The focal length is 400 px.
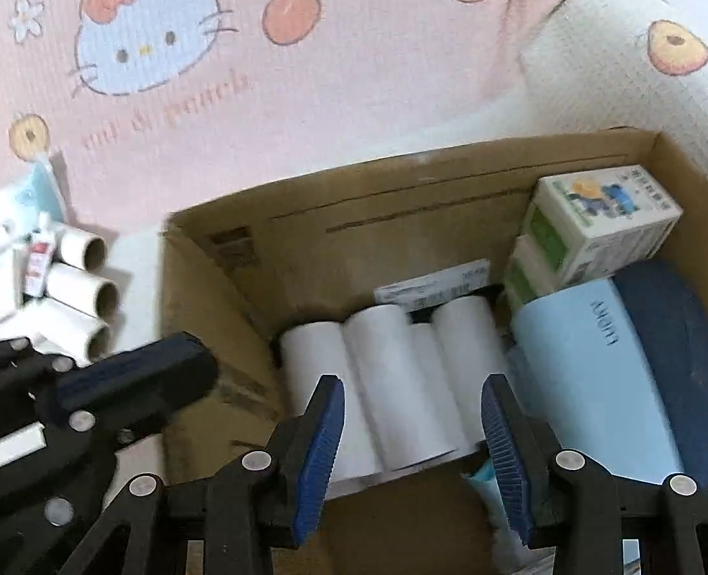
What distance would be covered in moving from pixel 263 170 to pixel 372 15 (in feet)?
0.818

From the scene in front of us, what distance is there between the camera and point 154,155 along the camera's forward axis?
45.4cm

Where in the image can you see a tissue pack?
(3,220)

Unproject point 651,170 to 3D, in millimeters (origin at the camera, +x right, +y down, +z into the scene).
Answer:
(207, -83, 211)

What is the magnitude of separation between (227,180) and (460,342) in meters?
0.389

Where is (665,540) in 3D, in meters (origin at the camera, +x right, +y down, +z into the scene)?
(0.059, 0.052, 0.047)

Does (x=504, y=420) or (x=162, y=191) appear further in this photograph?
(x=162, y=191)

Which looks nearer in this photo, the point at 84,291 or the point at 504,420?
the point at 504,420

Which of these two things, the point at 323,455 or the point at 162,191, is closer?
the point at 323,455

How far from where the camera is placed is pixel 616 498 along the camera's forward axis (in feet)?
0.186

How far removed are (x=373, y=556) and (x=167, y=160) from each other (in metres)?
0.501

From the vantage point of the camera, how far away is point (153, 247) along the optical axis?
47.1 cm

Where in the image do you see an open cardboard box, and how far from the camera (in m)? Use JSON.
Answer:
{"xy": [409, 162], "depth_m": 0.201}

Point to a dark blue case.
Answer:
(692, 355)

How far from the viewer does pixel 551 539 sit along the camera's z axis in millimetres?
62

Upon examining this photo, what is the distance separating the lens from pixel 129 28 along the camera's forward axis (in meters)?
0.338

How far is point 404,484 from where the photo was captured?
0.943ft

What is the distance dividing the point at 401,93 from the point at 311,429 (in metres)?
0.441

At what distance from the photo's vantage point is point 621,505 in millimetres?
60

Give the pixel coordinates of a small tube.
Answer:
(38, 259)

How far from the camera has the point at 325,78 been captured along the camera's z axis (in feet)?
1.435

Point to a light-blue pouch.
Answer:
(596,368)
